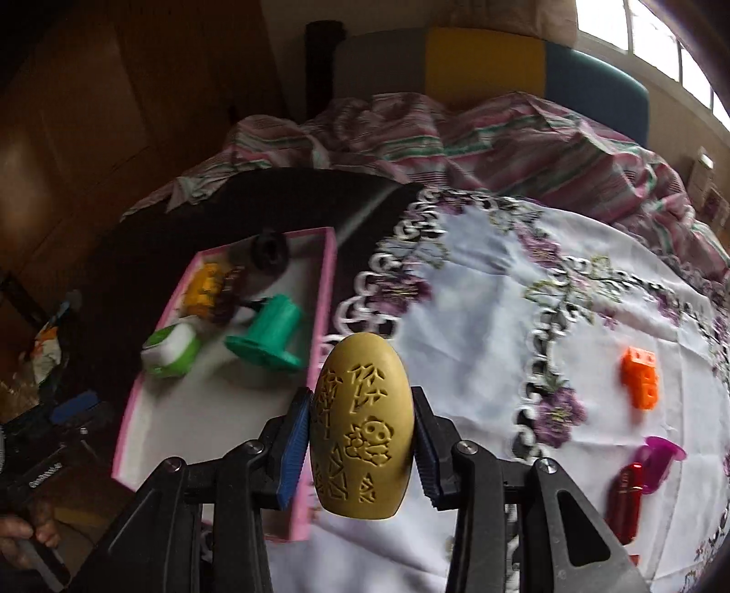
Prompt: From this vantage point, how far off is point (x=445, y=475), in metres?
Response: The camera is 0.069 m from point (x=445, y=475).

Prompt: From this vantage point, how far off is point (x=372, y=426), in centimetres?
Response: Roughly 9.4 cm from the viewpoint.

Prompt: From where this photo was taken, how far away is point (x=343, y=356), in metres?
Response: About 0.111 m from the camera.

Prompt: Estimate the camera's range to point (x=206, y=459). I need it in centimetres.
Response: Estimated at 19.0 cm.

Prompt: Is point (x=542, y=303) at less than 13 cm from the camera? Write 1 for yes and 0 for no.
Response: 0

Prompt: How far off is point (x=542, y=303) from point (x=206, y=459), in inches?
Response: About 13.9 in, straight-line.

